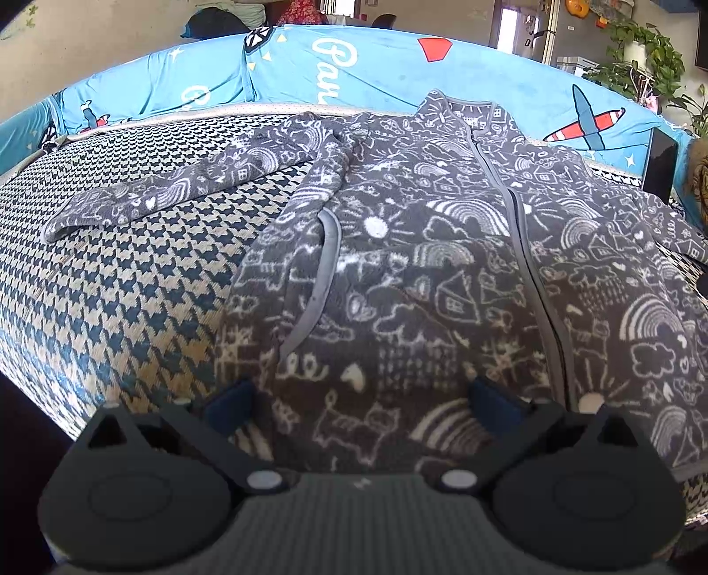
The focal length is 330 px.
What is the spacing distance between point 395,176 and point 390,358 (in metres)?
0.20

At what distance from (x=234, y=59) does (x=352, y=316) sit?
2.007 feet

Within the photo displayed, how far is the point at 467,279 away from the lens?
0.619ft

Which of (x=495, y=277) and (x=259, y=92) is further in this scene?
(x=259, y=92)

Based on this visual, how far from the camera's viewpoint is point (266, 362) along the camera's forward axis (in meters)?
0.14

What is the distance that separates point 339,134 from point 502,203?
0.626 ft

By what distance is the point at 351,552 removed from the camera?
42 millimetres

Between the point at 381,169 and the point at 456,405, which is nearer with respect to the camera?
the point at 456,405

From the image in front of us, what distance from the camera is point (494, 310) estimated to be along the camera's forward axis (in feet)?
0.58

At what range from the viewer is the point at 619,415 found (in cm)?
6.8

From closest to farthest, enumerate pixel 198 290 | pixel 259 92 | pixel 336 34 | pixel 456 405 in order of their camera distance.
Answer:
pixel 456 405 < pixel 198 290 < pixel 336 34 < pixel 259 92

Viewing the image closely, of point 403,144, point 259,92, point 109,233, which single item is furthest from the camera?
point 259,92

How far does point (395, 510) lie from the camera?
51 mm

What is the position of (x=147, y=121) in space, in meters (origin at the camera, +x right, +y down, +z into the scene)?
(-0.453, -0.389, 0.506)

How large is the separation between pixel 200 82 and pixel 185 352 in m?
0.62

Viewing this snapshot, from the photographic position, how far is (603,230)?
0.23 metres

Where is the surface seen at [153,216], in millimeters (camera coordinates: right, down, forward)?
(-202, -86, 266)

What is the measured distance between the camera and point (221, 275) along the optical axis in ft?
0.67

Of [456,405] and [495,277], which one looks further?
[495,277]

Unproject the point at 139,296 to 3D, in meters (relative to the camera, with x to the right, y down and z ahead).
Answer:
(-0.151, -0.006, 0.187)

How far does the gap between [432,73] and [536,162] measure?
23.9 centimetres

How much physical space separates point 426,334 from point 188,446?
112mm

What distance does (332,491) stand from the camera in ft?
0.18
